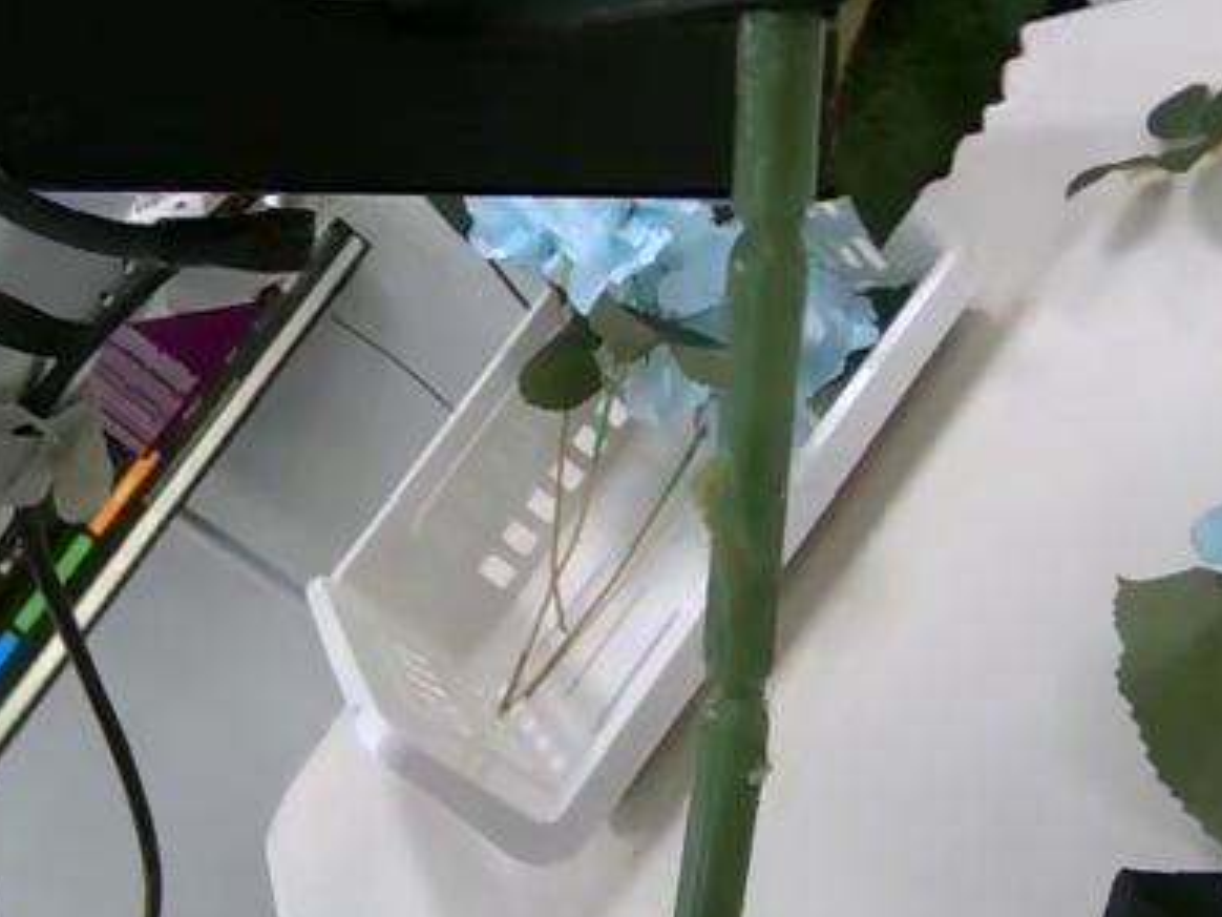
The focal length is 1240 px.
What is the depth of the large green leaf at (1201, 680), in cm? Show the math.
Real size ≈ 6.9 cm
Edges: (1201, 571), (1201, 824)
Size in the image = 824 - 571 = 253 px
Distance from the camera = focal length · real size / size in the image = 1240 · 6.9 / 253 = 33.8 cm
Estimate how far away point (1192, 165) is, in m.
0.532
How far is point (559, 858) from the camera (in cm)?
53.4
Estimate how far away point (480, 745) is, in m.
0.617
